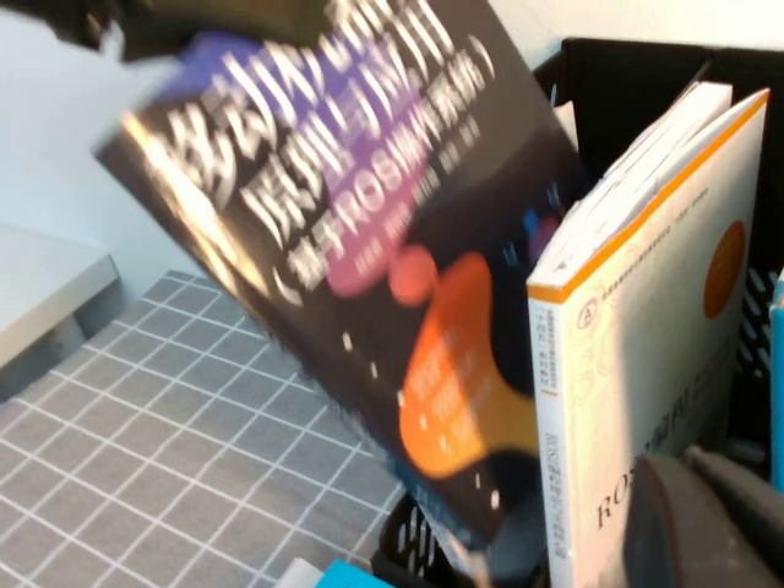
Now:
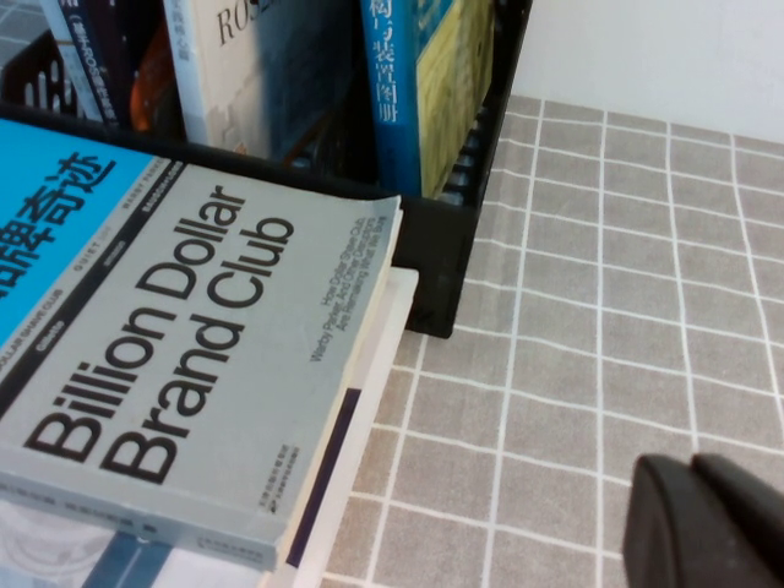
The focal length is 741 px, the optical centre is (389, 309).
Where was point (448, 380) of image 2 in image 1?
out of view
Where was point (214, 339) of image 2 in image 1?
out of view
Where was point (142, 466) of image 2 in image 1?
out of view
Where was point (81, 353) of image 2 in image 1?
out of view
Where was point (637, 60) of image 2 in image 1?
out of view
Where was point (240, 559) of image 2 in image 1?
out of view
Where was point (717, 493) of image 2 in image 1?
on the gripper
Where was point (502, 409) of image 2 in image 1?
out of view
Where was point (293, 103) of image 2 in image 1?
hidden
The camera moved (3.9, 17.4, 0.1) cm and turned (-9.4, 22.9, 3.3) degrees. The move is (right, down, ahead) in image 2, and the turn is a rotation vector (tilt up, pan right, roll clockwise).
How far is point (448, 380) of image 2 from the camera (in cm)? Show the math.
Same point in image 1: out of view, so can't triangulate
Depth ~ 39.4 cm
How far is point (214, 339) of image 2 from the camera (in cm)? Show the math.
Same point in image 1: out of view, so can't triangulate
Depth ~ 28.7 cm
